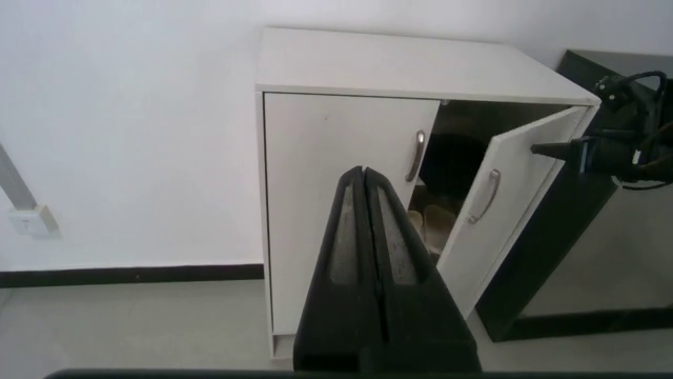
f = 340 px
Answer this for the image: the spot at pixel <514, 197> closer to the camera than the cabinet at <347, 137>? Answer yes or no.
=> no
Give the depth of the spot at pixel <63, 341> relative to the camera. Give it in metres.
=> 0.680 metres
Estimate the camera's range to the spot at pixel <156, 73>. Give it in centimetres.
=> 51.3 centimetres
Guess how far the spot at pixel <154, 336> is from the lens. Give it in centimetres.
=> 70.3 centimetres
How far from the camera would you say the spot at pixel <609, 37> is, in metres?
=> 0.571 metres
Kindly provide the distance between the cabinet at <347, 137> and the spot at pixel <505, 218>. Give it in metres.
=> 0.258 metres
